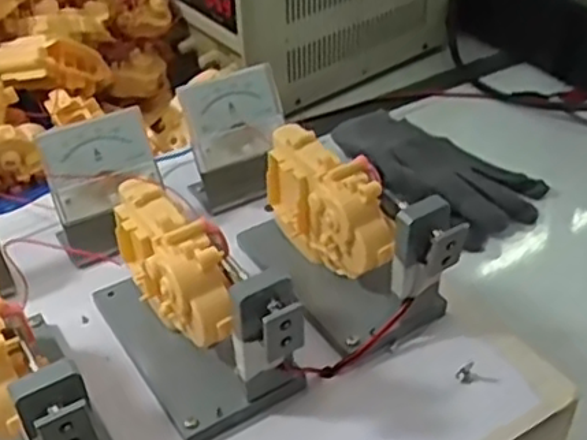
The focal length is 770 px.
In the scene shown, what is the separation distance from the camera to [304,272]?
0.459 metres

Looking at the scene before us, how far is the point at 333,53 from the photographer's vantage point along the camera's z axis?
758 millimetres

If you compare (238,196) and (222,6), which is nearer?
(238,196)

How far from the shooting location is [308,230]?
44.8 centimetres

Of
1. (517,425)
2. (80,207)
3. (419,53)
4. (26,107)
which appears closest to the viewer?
(517,425)

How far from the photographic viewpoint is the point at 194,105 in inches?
19.73

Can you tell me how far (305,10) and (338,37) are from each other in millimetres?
61

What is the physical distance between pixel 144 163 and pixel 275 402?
175 millimetres

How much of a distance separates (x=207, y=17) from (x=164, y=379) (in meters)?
0.388

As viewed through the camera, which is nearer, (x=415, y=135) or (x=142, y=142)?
(x=142, y=142)

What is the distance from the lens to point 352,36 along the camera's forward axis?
2.516 feet

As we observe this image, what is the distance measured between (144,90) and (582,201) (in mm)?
419

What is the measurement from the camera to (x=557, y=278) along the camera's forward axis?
2.342ft

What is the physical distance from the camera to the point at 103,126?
471 millimetres

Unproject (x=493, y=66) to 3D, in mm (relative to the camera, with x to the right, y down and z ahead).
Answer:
(221, -170, 862)

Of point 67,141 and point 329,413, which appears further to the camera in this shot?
point 67,141

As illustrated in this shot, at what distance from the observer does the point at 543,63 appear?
82.5 centimetres

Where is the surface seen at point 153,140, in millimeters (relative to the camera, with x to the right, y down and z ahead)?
(-114, -65, 642)

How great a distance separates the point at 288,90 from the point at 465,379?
1.316ft

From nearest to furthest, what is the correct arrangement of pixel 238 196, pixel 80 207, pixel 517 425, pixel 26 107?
pixel 517 425, pixel 80 207, pixel 238 196, pixel 26 107

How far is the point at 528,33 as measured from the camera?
2.711 feet

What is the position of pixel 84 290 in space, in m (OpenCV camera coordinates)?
(-0.123, 0.042, 0.457)

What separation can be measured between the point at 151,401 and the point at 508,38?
62.9cm
